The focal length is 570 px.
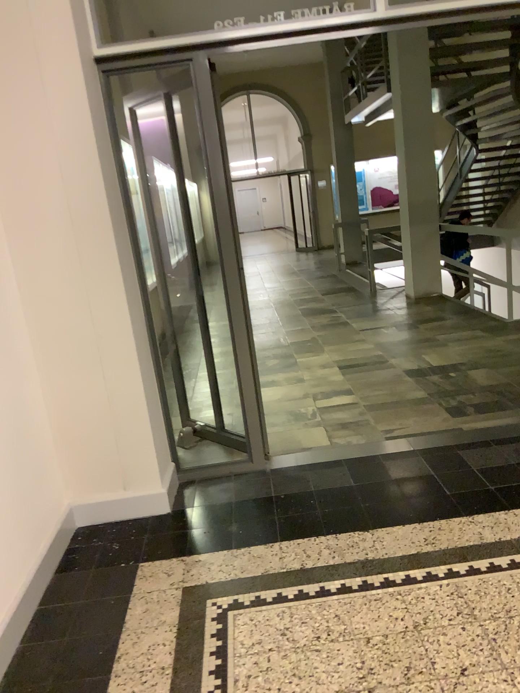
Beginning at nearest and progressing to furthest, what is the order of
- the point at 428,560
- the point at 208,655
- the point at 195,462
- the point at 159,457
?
the point at 208,655 → the point at 428,560 → the point at 159,457 → the point at 195,462

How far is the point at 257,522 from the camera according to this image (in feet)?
8.62

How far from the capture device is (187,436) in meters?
3.66

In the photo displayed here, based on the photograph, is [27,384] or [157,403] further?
[157,403]

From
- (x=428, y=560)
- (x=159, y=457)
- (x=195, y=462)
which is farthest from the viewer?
(x=195, y=462)

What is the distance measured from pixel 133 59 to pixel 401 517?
7.85 feet

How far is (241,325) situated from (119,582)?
1.36 metres

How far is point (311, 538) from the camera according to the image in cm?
245

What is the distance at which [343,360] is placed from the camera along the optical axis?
494 cm

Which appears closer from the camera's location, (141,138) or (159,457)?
(159,457)

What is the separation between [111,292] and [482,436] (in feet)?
6.98

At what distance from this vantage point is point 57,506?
2.64m

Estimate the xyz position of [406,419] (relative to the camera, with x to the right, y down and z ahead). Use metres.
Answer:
(0.91, 0.50, 3.54)

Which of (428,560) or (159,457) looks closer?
(428,560)

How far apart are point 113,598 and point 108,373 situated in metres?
0.98

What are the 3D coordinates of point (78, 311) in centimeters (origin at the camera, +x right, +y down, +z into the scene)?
(-82, -13, 262)

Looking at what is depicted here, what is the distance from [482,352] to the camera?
4.62 meters

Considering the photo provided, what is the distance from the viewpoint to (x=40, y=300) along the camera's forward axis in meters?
2.59

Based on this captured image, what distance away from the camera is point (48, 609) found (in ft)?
7.21

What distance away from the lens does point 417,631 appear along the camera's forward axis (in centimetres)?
187

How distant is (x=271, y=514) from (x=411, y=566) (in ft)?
2.37

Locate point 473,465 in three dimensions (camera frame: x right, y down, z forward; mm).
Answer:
(1074, 633, 2865)

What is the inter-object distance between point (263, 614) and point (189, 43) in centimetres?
242
